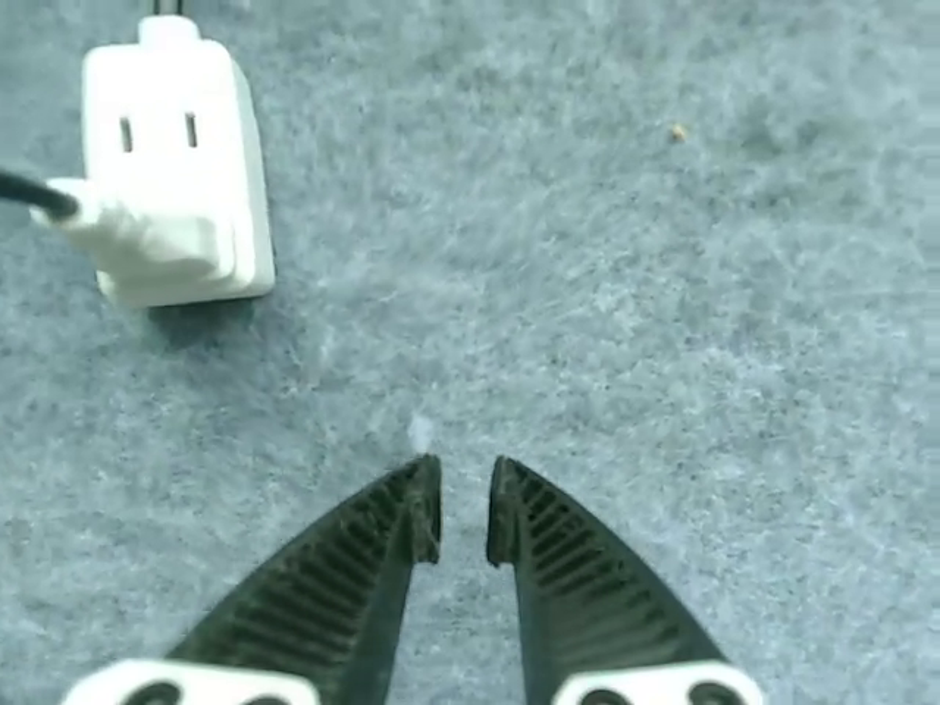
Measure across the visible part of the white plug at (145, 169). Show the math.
Real size: about 4.9 cm
Edges: (132, 45), (161, 305)
Size in pixels = sqrt((161 - 132)^2 + (305 - 45)^2) = 262 px
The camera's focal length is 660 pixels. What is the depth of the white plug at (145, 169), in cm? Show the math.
Distance = focal length * real size / size in pixels = 660 * 4.9 / 262 = 12.3 cm
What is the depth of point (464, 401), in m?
0.148
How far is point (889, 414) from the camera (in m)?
0.151
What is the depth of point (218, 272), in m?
0.124
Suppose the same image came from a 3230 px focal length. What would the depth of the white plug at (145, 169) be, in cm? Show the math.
Distance = focal length * real size / size in pixels = 3230 * 4.9 / 262 = 60.4 cm
